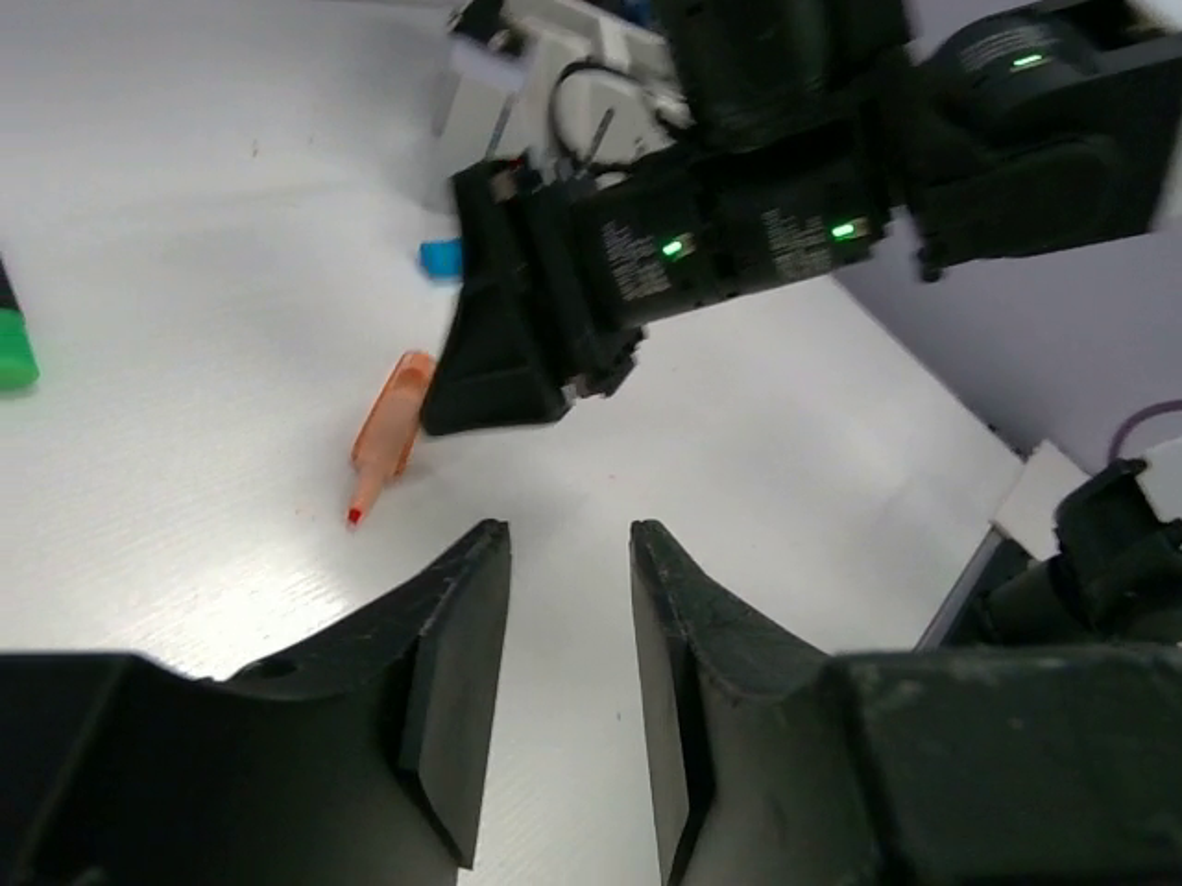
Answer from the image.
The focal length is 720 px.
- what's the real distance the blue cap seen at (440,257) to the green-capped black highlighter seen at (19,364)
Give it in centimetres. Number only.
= 22.9
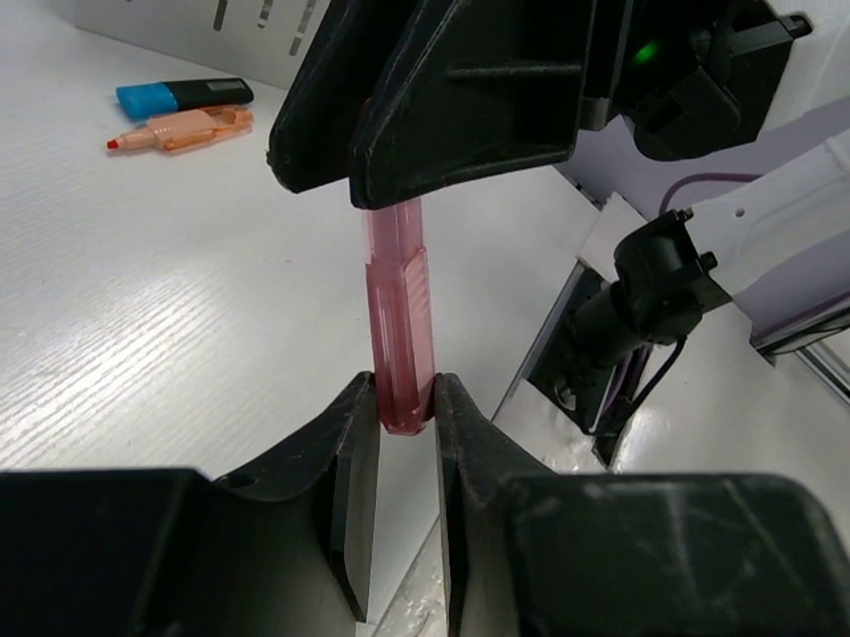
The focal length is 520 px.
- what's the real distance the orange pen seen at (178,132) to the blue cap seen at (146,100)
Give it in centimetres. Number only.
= 3.0
